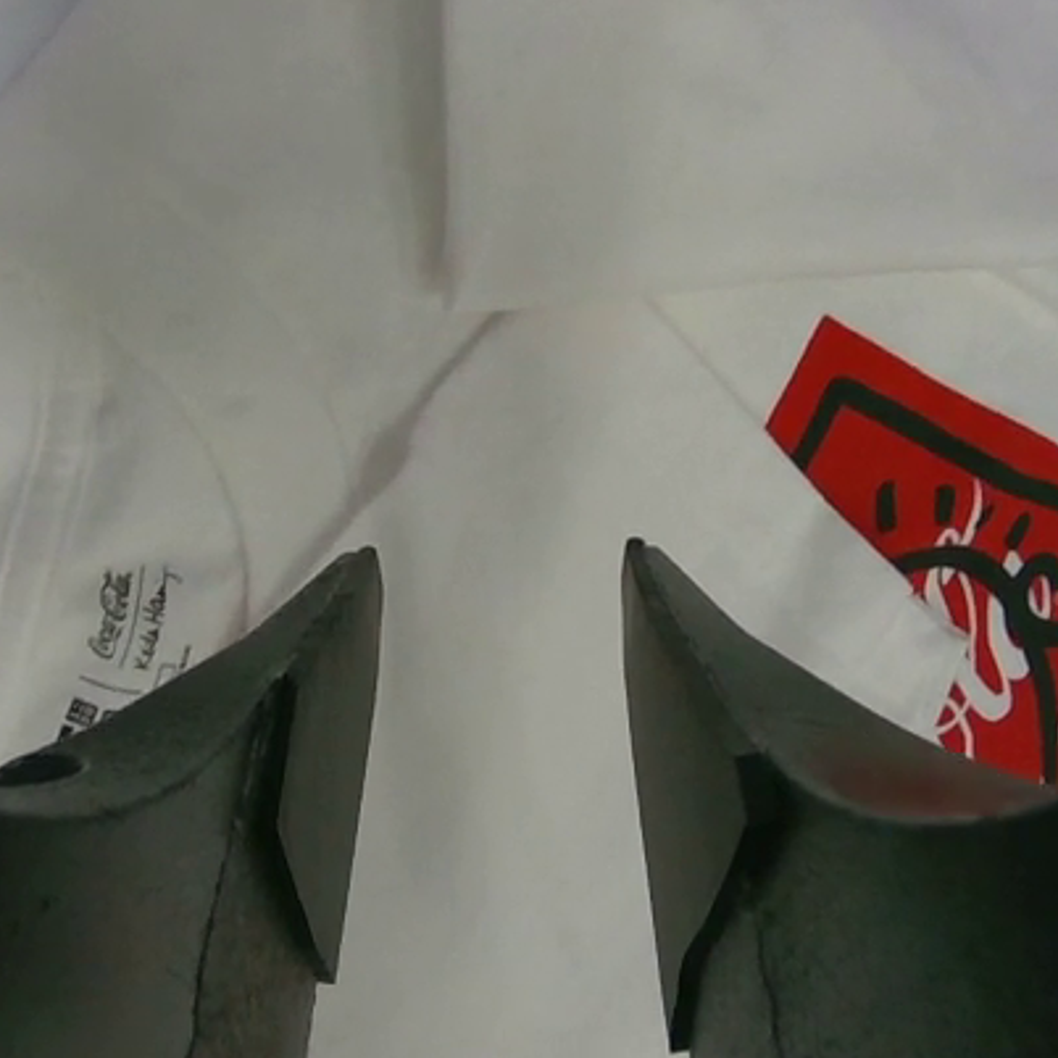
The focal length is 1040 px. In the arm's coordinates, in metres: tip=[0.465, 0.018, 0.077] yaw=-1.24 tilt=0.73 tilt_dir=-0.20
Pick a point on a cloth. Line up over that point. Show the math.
Cloth: at (764, 43)
Where the gripper would land: (369, 459)
Offset right in the picture ≈ 0.085 m
Offset up in the picture ≈ 0.080 m
Picture right, in the arm's axes = (cos(yaw), sin(yaw)) = (cos(-1.24), sin(-1.24)) = (0.325, -0.946)
Picture up, in the arm's axes = (-sin(yaw), cos(yaw)) = (0.946, 0.325)
Move = offset right · picture right + offset up · picture up = 0.085 · (0.325, -0.946) + 0.080 · (0.946, 0.325) = (0.103, -0.054) m
New position = tip + move = (0.465, 0.018) + (0.103, -0.054) = (0.568, -0.036) m
Distance to move = √(0.103² + (-0.054)²) = 0.116 m
Lined up before moving (within 0.02 m)? 0.116 ≥ 0.02, so no
